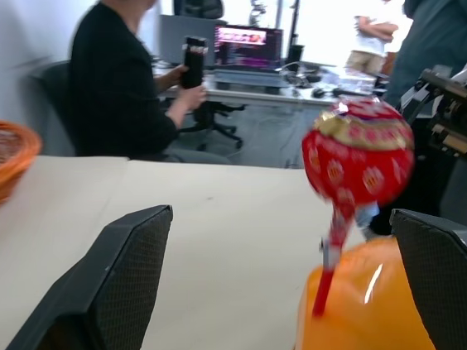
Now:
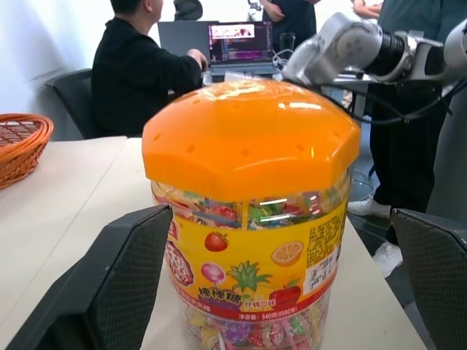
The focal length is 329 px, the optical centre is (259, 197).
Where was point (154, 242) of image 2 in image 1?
on the gripper
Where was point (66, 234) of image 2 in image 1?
hidden
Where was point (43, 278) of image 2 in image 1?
out of view
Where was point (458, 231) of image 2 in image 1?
on the gripper
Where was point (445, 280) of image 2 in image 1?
on the gripper
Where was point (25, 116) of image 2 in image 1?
out of view
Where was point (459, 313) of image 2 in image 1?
on the gripper
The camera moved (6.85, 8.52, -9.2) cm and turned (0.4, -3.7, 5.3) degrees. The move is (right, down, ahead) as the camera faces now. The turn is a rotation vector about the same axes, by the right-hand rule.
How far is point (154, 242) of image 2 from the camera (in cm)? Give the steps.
Same point in image 1: it moves with the camera, so can't triangulate
Depth by eye: about 8.5 cm
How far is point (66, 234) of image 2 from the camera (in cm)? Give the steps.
Same point in image 1: hidden, so can't triangulate
Depth by eye: about 41.6 cm
